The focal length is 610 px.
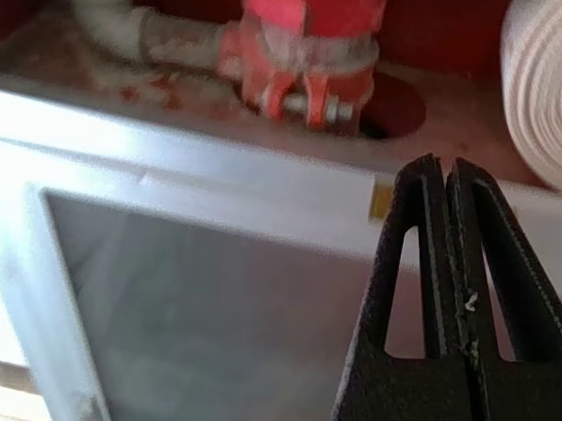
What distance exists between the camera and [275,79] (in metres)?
0.41

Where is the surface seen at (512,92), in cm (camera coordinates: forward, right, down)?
(35.0, 14.0, -7.2)

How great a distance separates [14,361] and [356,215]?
0.94m

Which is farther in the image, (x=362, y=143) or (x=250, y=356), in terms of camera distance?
(x=250, y=356)

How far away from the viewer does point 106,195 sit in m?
0.46

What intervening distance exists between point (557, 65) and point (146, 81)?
289mm

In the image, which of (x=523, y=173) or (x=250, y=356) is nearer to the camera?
(x=523, y=173)

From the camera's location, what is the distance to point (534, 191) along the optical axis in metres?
0.37

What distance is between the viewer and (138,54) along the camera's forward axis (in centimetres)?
46.1

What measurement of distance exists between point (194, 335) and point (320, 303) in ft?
0.44

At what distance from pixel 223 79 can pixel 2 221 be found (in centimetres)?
20.6

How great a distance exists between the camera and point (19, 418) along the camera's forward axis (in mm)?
1219

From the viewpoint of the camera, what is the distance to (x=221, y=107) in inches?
17.46

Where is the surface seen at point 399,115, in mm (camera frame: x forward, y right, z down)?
(445, 88, -71)

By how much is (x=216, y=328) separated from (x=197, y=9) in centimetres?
26.1

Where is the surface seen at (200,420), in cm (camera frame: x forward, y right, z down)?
(65.6, -7.9, 21.5)

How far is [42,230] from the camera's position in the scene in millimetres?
507

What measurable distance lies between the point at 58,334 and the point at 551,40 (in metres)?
0.50

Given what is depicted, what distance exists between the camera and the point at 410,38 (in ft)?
1.58

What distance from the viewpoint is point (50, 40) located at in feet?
1.55
